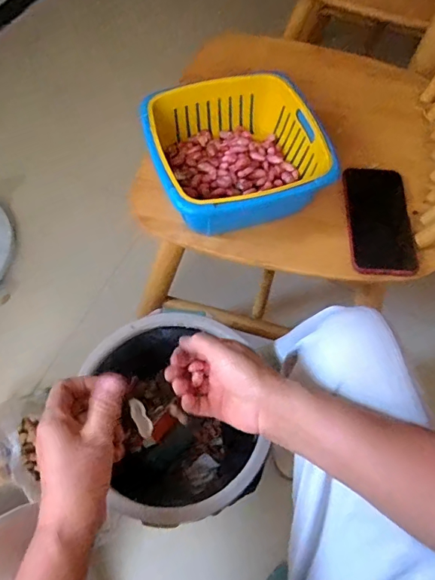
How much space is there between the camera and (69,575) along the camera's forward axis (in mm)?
295

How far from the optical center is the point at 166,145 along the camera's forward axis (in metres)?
0.586

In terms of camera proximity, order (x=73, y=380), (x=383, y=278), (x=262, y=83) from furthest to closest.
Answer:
(x=262, y=83) > (x=383, y=278) > (x=73, y=380)

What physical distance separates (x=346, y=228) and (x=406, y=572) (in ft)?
1.184

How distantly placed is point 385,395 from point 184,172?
346 millimetres

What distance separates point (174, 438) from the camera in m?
0.712

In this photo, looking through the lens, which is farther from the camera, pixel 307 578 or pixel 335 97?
pixel 335 97

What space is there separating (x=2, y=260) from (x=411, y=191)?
33.66 inches

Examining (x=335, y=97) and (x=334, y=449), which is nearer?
(x=334, y=449)

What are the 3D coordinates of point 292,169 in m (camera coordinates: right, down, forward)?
(0.096, -0.154, 0.558)

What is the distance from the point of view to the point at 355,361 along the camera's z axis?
1.327 feet

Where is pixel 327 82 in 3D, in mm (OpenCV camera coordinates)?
(166, -314, 662)

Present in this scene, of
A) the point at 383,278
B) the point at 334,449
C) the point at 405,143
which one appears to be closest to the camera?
the point at 334,449

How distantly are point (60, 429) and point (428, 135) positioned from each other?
612 mm

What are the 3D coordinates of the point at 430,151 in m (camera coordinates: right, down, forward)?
(0.301, -0.196, 0.617)

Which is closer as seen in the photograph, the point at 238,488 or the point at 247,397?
the point at 247,397

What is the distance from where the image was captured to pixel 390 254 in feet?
1.773

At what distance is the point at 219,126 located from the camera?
599 mm

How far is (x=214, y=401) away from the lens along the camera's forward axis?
0.430m

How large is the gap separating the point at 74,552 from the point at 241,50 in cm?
75.5

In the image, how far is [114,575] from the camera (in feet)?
2.408

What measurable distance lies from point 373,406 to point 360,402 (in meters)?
0.012

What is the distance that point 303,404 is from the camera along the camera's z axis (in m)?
0.362
